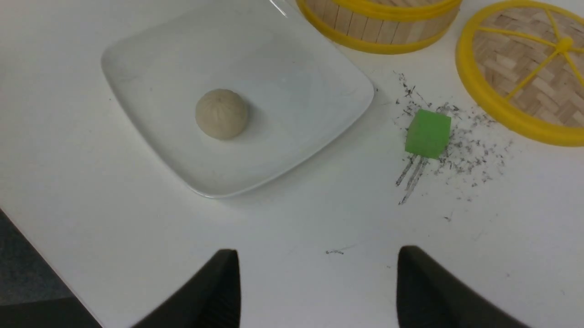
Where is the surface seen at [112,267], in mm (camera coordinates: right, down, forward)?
(-156, 84, 359)

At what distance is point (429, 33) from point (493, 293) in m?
0.28

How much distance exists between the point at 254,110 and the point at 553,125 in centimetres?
30.3

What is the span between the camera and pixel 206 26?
1.577ft

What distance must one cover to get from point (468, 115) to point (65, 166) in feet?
1.35

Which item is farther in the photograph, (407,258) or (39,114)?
(39,114)

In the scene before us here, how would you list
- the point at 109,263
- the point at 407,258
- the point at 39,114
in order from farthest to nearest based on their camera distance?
the point at 39,114 > the point at 109,263 > the point at 407,258

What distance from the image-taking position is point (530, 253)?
0.38 meters

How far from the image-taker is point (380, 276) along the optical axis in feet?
1.19

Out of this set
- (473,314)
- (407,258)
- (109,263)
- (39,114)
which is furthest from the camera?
(39,114)

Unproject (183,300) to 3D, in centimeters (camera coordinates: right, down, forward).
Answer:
(-2.3, 2.7, 8.6)

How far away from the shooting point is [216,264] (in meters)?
0.10

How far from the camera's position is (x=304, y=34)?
476 millimetres

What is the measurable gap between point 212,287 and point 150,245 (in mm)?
301

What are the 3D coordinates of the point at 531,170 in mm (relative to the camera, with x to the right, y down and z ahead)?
(236, 0, 413)

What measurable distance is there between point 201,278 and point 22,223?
14.07 inches

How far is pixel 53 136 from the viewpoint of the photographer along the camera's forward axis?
0.41m

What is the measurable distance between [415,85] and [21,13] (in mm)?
466

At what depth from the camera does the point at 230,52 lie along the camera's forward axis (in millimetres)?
466

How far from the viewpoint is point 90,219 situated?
14.84 inches

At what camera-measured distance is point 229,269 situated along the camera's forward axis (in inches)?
4.10

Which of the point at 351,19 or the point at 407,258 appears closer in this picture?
the point at 407,258
